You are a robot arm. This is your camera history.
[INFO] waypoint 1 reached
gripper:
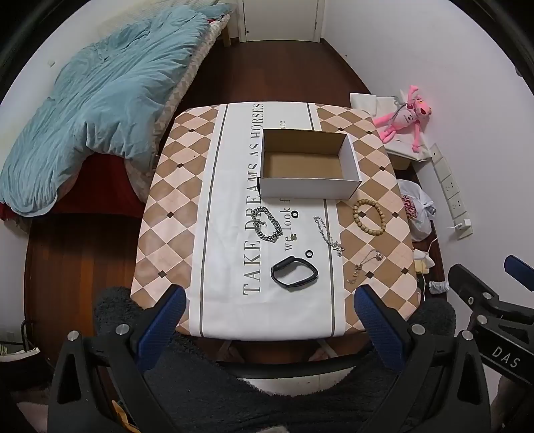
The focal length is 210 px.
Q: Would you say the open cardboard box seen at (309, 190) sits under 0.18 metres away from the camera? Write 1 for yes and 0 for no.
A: 0
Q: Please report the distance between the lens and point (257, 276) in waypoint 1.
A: 0.336 metres
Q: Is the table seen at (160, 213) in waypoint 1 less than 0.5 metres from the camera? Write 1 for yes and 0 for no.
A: 1
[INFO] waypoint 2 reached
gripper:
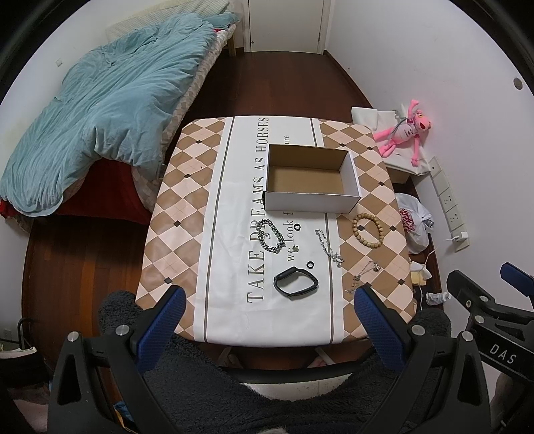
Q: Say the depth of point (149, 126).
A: 0.413 metres
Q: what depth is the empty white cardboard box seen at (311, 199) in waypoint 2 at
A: 0.360 metres
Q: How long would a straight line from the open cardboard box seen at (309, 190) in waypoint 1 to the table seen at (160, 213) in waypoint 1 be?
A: 0.296 metres
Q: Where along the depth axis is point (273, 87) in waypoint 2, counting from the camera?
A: 1.343 metres
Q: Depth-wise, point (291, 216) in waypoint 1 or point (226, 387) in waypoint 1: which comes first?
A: point (226, 387) in waypoint 1
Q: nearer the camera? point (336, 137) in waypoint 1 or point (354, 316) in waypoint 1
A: point (354, 316) in waypoint 1
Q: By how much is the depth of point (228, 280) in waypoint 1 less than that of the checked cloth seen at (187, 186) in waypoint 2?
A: 0.093 metres
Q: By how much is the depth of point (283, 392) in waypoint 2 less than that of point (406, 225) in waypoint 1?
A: 0.081 metres
